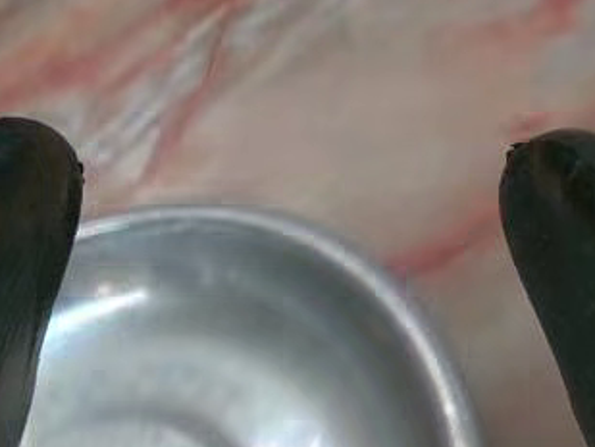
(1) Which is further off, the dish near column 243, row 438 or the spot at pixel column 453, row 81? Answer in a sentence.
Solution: For the dish near column 243, row 438 versus the spot at pixel column 453, row 81, the deeper object is the spot at pixel column 453, row 81.
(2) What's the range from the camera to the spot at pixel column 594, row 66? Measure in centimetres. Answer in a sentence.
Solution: Measured from the camera, the spot at pixel column 594, row 66 is 26.1 cm away.
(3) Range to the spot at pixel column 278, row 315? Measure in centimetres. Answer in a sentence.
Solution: In this image, the depth of the spot at pixel column 278, row 315 is roughly 19.4 cm.
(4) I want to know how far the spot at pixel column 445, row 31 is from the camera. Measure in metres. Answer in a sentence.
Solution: Seen from the camera, the spot at pixel column 445, row 31 lies at a depth of 0.307 m.
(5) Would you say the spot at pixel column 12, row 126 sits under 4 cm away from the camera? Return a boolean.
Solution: False
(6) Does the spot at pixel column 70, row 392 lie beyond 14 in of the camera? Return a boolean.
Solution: False
